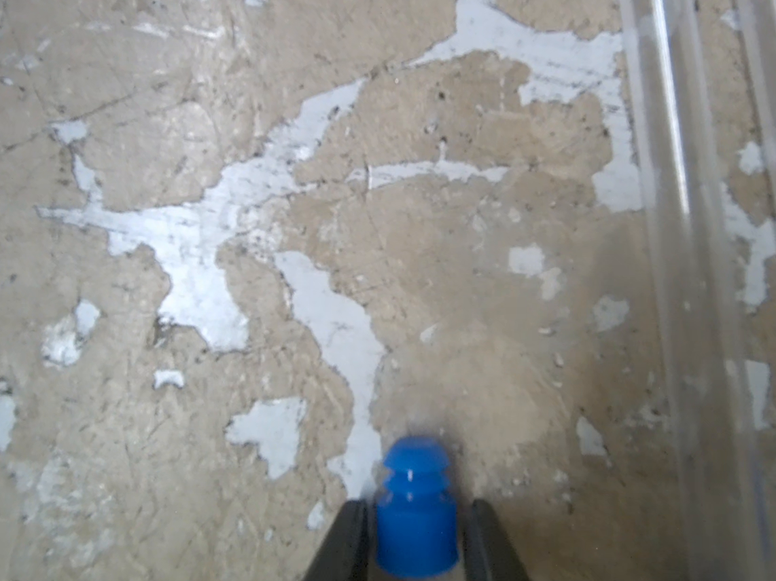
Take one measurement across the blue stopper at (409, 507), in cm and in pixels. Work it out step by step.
Actual span ≈ 1.6 cm
Edges: (376, 508), (456, 507)
Span in the image = √((456 - 376)² + (508 - 507)²) = 80 px
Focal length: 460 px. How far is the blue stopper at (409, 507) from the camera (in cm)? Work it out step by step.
Depth = focal length · actual span / span in the image = 460 · 1.6 / 80 = 9.2 cm
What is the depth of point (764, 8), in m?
0.106
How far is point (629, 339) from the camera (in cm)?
10.2
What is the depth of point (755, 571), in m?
0.103
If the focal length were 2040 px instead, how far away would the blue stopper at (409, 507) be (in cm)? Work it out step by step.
Depth = focal length · actual span / span in the image = 2040 · 1.6 / 80 = 40.8 cm
